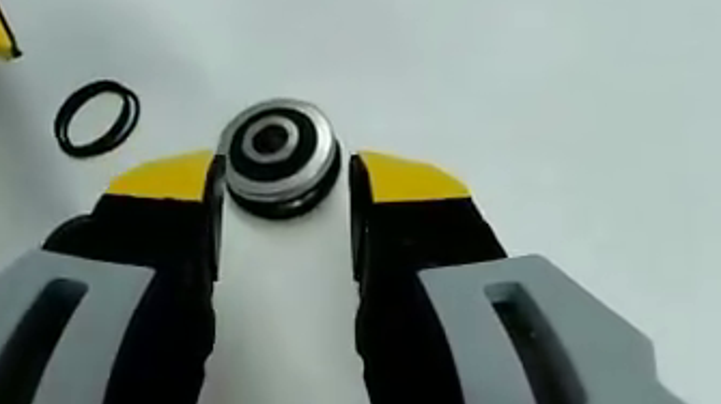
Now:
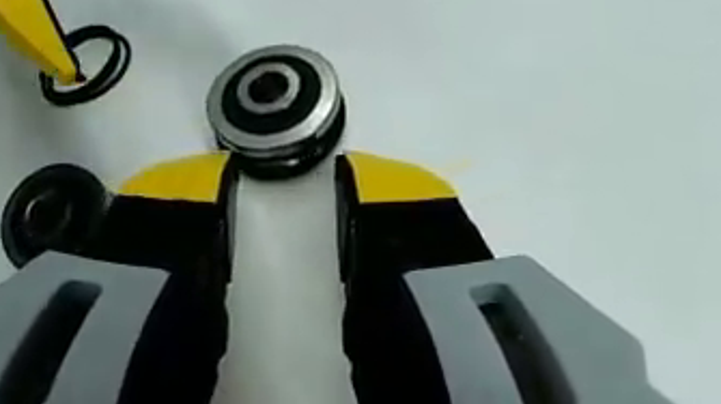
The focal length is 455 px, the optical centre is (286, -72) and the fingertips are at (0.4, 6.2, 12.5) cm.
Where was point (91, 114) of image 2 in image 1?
[107, 164]
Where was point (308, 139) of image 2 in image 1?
[308, 184]
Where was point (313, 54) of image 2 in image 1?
[309, 106]
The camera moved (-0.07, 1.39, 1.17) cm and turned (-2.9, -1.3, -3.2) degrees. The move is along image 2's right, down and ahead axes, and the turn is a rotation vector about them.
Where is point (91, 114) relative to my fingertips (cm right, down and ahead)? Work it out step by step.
Same point in image 1: (107, 164)
Lens distortion: too large to triangulate
Depth by eye ≈ 15.9 cm
Right of the camera ≈ -7.8 cm
Down from the camera ≈ 7.4 cm
From the fingertips = (right, down, depth) - fingertips = (-7.8, 7.4, 15.9) - (0.4, 6.2, 12.5) = (-8.2, 1.2, 3.4) cm
Would closing now pinch that exact spot? no
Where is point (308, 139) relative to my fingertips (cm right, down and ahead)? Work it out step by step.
Same point in image 1: (308, 184)
Lens distortion: too large to triangulate
Depth by eye ≈ 11.9 cm
Right of the camera ≈ 0.6 cm
Down from the camera ≈ 6.0 cm
From the fingertips = (right, down, depth) - fingertips = (0.6, 6.0, 11.9) - (0.4, 6.2, 12.5) = (0.2, -0.2, -0.6) cm
Would closing now pinch that exact spot? yes
